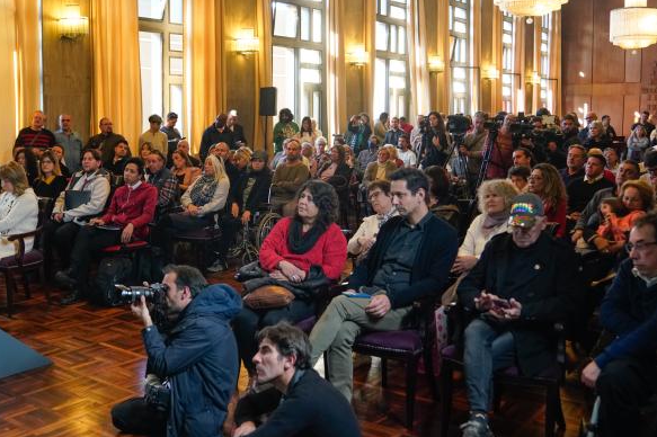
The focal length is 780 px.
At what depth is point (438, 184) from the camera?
528 centimetres

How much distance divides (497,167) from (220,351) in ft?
16.1

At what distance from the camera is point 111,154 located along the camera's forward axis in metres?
8.49

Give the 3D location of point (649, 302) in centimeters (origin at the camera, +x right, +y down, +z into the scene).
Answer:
(126, 33, 303)

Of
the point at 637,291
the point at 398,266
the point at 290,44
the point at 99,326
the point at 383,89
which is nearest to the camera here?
the point at 637,291

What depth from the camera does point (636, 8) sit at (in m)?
10.5

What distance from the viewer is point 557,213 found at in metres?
4.94

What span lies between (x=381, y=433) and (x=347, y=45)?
10.4 m

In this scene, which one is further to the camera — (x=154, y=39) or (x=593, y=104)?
(x=593, y=104)

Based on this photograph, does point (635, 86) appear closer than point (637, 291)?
No

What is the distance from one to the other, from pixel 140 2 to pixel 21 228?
502cm

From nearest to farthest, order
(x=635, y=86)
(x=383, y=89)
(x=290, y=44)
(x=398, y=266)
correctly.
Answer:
(x=398, y=266) → (x=290, y=44) → (x=383, y=89) → (x=635, y=86)

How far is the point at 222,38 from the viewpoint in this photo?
34.7 feet

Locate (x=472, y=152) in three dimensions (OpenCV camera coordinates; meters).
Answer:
(1.60, -0.73, 8.66)

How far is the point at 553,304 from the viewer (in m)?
3.35

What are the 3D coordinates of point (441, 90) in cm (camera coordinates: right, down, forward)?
(226, -257, 1575)

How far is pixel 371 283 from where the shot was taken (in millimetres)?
4004

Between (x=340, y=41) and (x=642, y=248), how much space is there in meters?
10.3

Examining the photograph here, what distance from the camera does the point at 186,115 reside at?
407 inches

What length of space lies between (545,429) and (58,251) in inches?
185

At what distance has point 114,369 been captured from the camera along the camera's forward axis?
4488 mm

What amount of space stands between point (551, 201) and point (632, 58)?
1679 centimetres

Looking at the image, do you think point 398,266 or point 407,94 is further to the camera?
point 407,94
